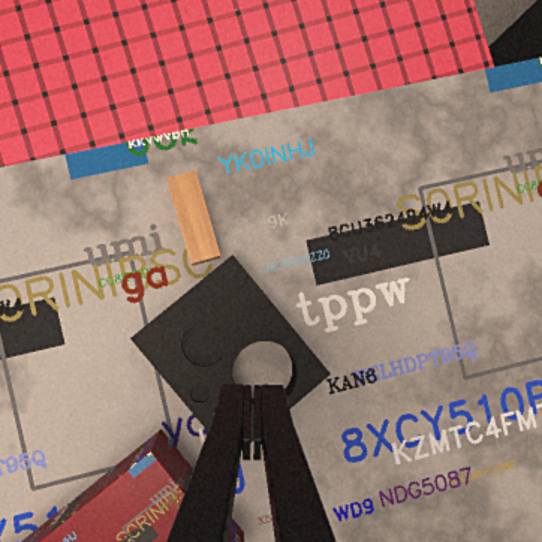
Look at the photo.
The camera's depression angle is 82 degrees.
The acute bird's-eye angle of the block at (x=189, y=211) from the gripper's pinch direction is 73 degrees.
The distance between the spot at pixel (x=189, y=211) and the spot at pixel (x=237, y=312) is 7.2cm.
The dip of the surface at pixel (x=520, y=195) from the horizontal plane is 0 degrees.
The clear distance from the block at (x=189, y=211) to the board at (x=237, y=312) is 0.5cm.
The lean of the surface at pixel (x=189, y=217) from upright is 90 degrees.
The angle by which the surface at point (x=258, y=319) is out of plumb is 90 degrees.
